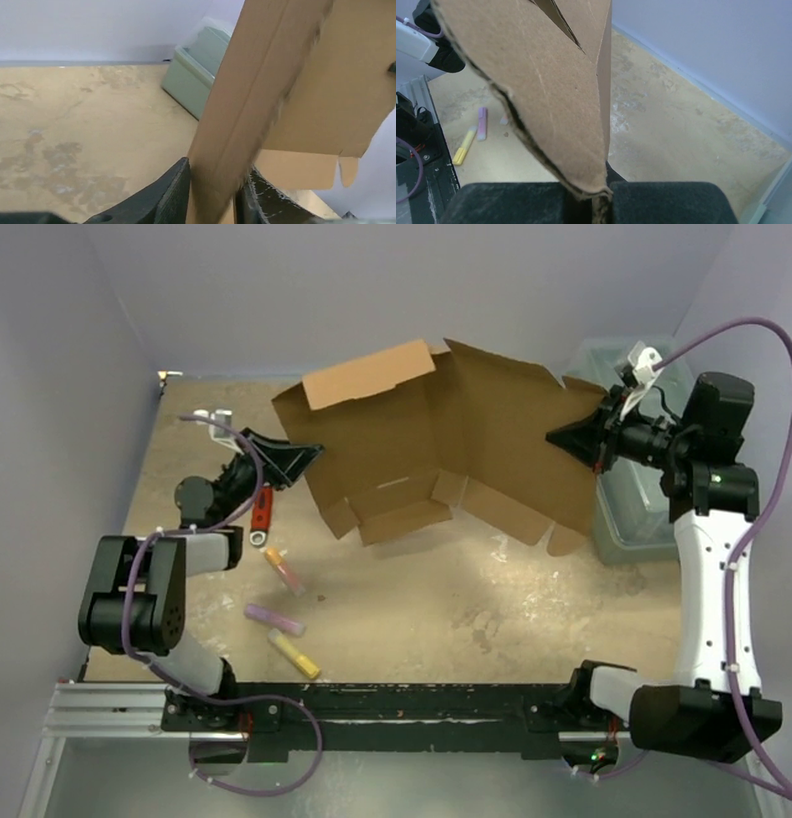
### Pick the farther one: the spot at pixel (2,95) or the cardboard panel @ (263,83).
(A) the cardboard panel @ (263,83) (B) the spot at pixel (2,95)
B

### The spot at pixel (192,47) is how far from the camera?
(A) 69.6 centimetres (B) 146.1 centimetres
A

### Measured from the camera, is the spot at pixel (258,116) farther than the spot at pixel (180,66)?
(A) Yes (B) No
B

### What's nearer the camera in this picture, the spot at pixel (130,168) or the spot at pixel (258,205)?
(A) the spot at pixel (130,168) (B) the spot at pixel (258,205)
B

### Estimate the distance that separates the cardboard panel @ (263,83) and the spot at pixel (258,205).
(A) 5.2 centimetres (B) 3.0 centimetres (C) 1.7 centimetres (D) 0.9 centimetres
A

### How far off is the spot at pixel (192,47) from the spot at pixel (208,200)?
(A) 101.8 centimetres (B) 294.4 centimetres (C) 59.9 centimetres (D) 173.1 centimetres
C

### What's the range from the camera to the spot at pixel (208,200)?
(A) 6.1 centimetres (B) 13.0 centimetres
B

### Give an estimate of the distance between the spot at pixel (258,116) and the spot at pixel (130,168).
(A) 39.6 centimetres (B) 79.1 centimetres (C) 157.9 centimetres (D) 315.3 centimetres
A

